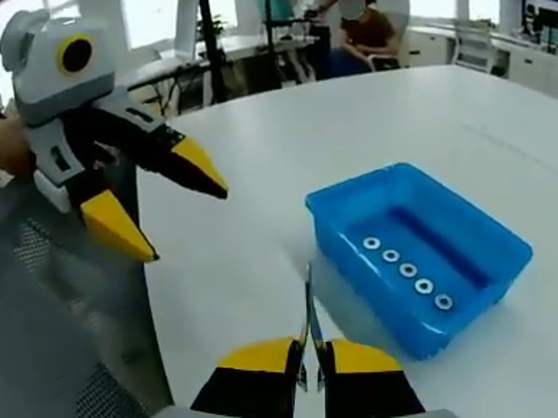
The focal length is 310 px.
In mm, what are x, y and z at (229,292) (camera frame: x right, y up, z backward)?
(-44, -73, -257)

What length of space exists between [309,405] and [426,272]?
5.84 inches

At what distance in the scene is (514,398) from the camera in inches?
5.16

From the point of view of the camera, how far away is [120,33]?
3.151 meters

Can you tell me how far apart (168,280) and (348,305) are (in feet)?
0.549

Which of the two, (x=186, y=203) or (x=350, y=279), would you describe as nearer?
(x=350, y=279)

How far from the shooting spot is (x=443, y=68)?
0.898 m

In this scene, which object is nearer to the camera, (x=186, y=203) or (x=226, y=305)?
(x=226, y=305)

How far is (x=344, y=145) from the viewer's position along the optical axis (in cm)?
45.4

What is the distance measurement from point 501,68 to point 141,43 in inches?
167.81

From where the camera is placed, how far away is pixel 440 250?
0.252 m

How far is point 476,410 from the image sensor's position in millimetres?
136

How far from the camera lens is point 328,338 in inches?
8.22

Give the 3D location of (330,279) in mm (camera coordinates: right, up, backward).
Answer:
(43, -61, -255)

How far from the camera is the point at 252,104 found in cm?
68.9

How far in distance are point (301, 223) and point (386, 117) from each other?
0.339m

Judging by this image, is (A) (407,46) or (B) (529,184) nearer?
(B) (529,184)
